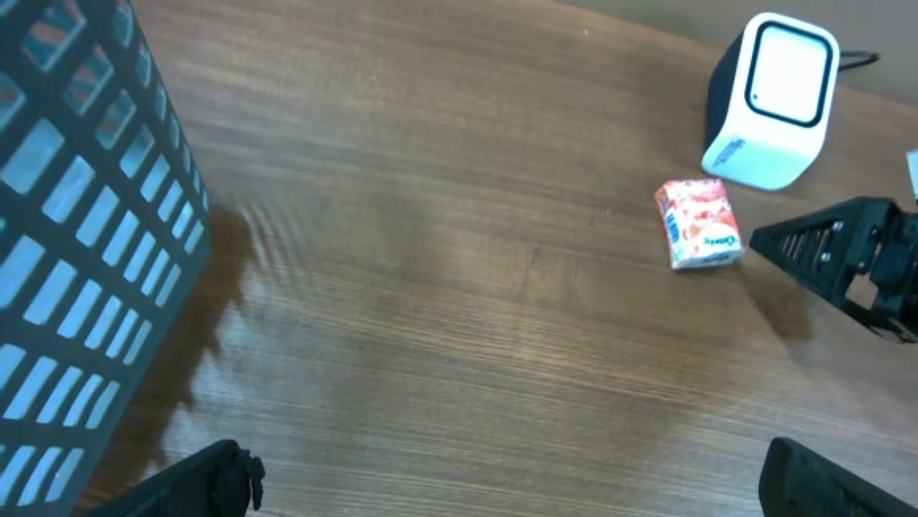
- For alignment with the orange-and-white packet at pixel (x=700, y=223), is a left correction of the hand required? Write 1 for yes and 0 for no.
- 0
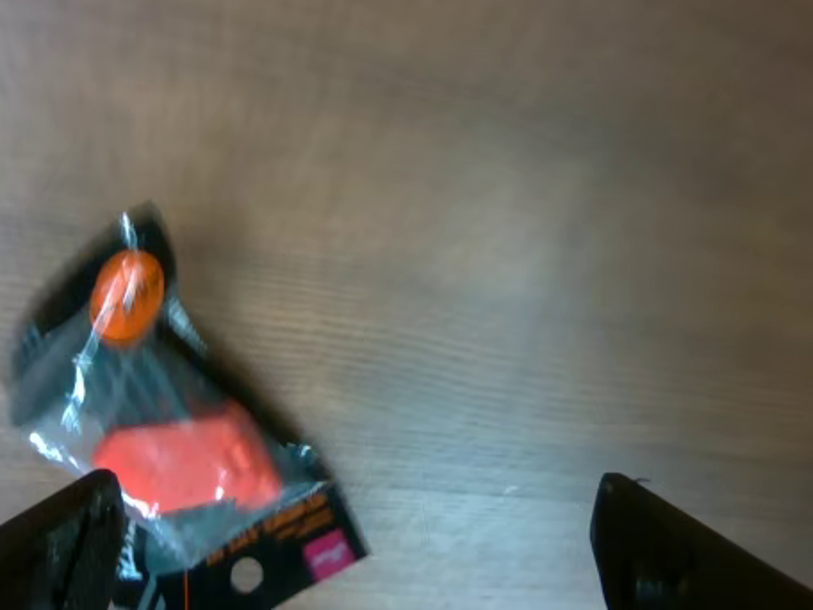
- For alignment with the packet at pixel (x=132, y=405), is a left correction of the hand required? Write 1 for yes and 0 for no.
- 1
